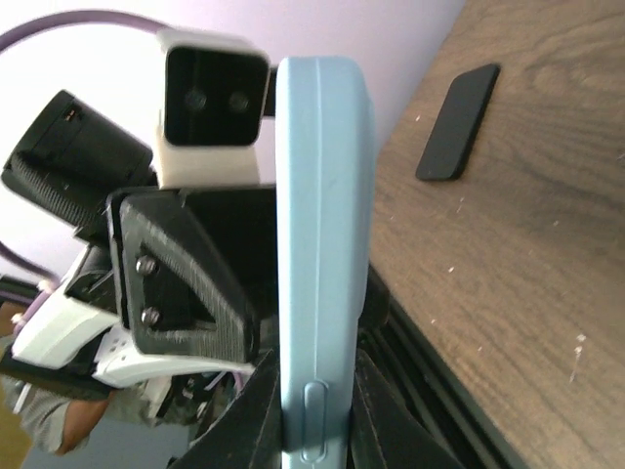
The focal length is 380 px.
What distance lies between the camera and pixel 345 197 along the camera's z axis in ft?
0.182

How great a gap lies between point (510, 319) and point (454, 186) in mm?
171

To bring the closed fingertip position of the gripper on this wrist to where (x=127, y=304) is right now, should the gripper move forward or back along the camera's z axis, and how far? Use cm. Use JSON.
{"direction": "forward", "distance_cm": 6.8}

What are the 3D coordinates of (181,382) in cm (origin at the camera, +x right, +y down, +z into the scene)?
(-42.5, 48.6, 124.5)

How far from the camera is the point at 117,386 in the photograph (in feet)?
1.523

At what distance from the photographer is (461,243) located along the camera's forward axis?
38.6 cm

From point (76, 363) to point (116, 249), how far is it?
353 millimetres

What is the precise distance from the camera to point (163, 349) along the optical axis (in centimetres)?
15.2

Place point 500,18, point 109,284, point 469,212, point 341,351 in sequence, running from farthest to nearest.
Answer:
point 500,18 → point 469,212 → point 109,284 → point 341,351

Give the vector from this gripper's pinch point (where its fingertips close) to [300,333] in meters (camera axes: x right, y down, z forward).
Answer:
(-0.003, -0.018, -0.033)

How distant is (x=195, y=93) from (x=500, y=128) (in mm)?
348

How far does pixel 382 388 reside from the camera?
2.87 inches

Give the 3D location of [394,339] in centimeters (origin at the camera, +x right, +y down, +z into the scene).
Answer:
(9.3, 11.7, 42.4)

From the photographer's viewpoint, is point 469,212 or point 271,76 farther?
point 469,212

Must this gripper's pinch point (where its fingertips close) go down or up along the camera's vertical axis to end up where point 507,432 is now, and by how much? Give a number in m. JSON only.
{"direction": "down", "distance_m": 0.111}

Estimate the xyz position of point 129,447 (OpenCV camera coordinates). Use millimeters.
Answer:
(-1342, 1574, 2792)

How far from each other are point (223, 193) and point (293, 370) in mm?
113

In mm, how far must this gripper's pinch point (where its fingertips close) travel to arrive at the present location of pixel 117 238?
108

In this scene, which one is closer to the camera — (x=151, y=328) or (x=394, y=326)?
(x=151, y=328)

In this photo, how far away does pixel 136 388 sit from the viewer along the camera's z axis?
4.243ft

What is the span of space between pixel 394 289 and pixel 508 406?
0.189 m

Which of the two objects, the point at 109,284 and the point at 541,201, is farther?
the point at 541,201

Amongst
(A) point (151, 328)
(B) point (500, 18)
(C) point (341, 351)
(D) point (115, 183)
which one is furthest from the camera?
(B) point (500, 18)

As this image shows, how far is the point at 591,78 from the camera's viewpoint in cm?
32.2

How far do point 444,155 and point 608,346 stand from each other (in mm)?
264

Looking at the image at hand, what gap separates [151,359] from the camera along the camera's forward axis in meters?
0.418

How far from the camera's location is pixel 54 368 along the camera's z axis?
41.6cm
